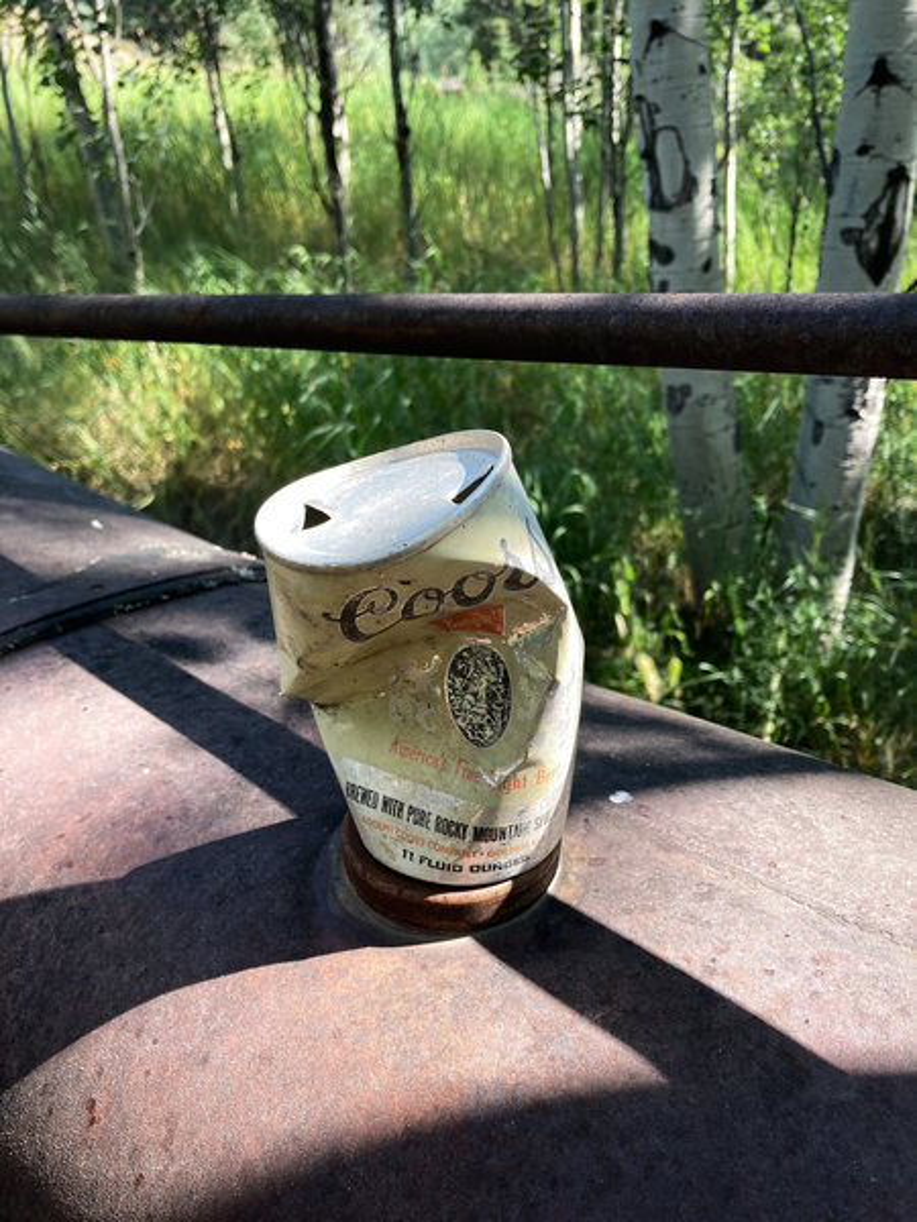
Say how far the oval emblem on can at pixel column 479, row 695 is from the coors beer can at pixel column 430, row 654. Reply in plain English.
About 0.017 m.
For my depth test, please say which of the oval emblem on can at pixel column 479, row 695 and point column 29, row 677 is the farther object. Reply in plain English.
I'd go with point column 29, row 677.
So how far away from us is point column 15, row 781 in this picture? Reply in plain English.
0.467 m or so.
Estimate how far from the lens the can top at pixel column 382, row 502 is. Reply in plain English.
I'd estimate 0.371 m.
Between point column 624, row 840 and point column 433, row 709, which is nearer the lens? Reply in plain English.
The nearer one is point column 433, row 709.
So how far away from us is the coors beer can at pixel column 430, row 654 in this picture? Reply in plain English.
Looks like 0.366 m.
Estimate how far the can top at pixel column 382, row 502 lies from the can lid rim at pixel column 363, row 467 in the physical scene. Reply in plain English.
Roughly 0.033 m.
